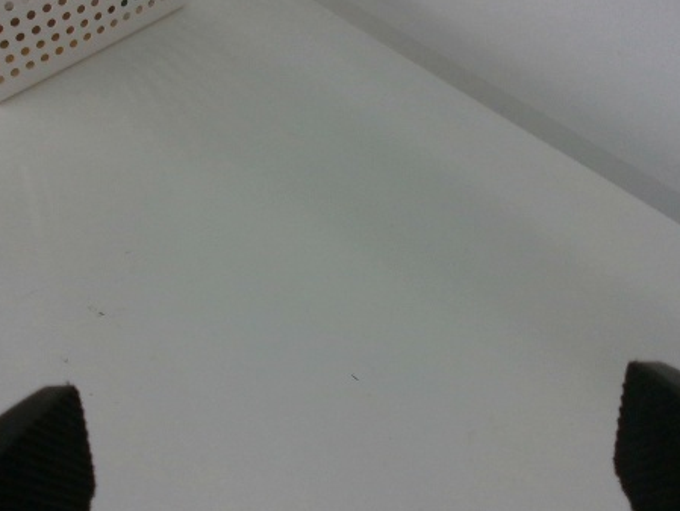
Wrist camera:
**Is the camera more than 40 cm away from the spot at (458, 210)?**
yes

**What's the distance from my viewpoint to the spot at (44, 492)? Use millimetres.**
102 mm or so.

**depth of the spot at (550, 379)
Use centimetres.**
The depth is 51.9 cm.

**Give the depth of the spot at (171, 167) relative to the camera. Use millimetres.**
It's about 606 mm away.

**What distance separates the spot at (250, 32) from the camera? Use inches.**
27.8 in.

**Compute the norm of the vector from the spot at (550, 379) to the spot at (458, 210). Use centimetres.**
Straight line: 16.8 cm.

